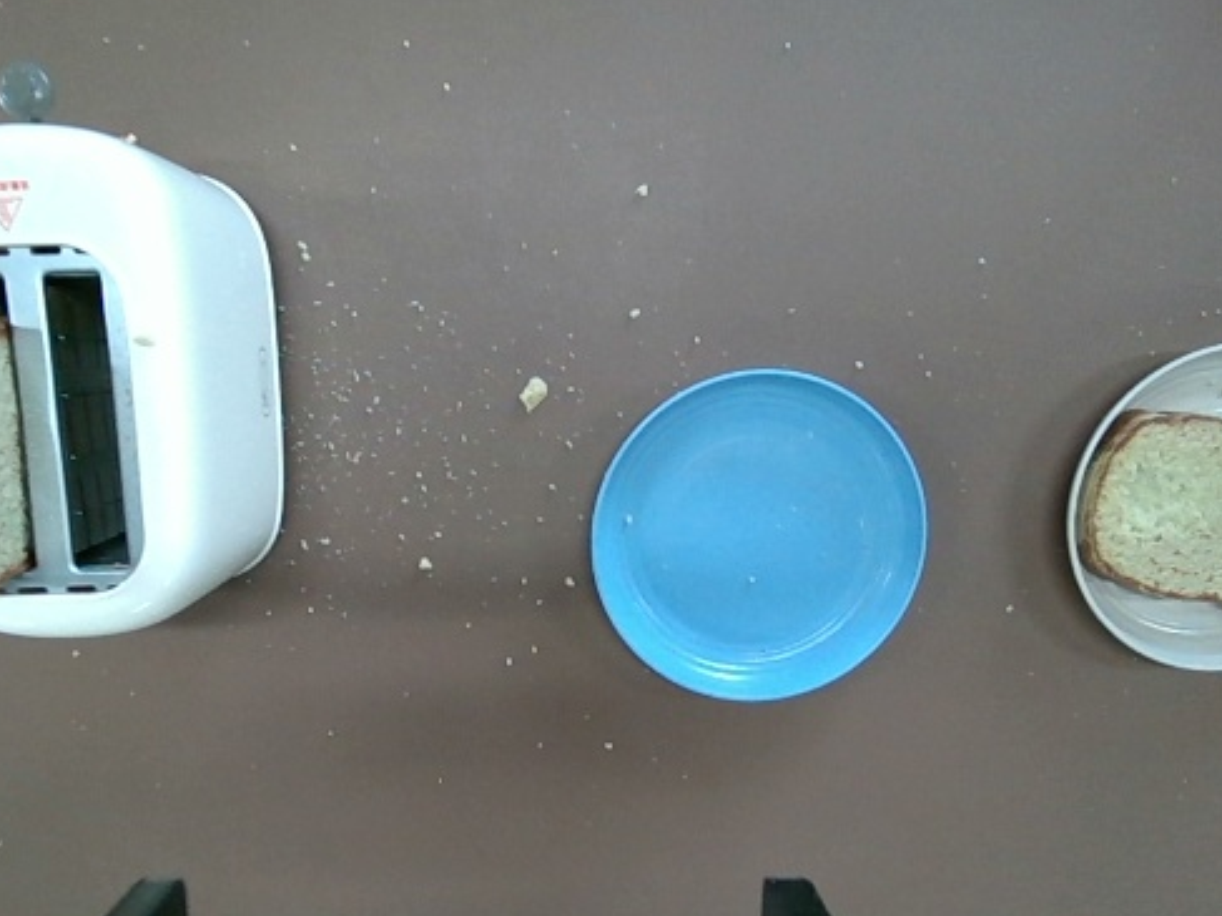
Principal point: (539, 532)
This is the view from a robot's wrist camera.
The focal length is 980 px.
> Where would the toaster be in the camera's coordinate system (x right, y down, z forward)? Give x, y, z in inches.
[-6.9, -4.4, 16.0]
